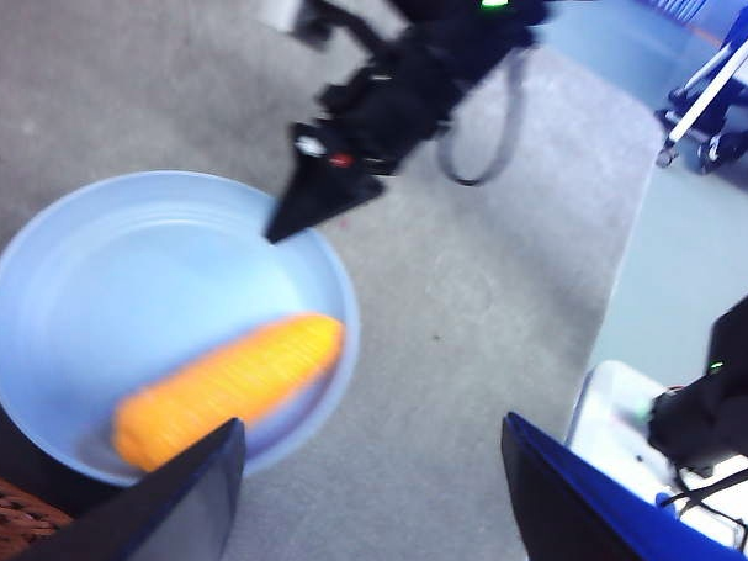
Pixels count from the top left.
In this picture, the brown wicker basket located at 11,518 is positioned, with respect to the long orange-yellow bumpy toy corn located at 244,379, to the left.
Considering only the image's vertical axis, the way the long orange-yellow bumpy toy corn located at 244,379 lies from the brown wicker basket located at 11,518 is up.
